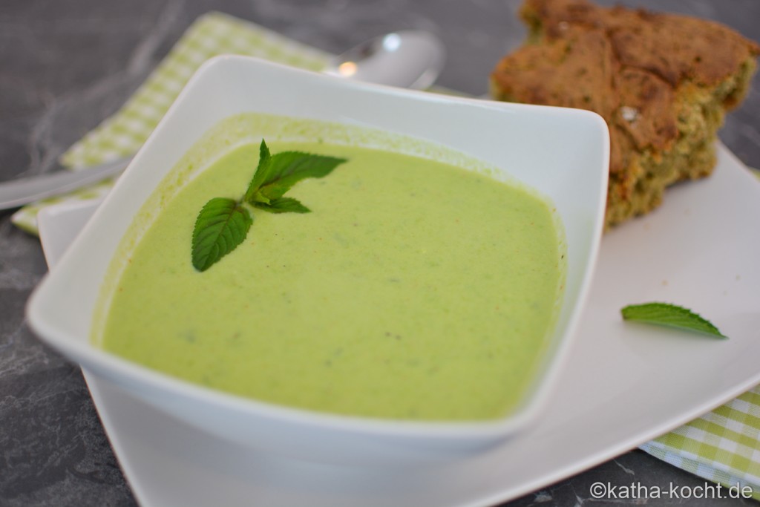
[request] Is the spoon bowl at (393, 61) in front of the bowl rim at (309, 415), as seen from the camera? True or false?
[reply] false
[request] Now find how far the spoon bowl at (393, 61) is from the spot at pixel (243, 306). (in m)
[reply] Approximately 0.209 meters.
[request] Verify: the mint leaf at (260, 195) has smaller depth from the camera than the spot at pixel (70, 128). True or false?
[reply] true
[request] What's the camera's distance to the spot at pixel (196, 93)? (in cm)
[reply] 34.0 centimeters or so.
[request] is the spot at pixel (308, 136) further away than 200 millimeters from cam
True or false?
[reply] true
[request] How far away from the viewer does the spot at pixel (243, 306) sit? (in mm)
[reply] Approximately 296 millimeters.
